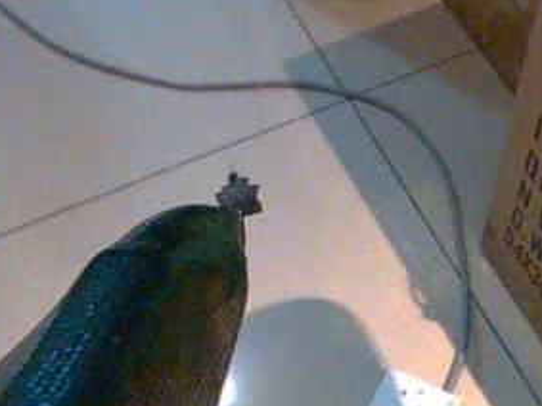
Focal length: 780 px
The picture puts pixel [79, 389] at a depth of 6.6 cm.
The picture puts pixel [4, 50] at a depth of 100.1 cm.
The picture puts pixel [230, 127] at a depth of 92.8 cm.
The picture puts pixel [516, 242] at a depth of 74.6 cm.
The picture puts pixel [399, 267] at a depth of 83.3 cm.
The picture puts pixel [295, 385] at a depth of 78.2 cm.
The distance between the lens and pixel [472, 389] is 76.5 cm.
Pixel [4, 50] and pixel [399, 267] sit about 54.6 cm from each other.
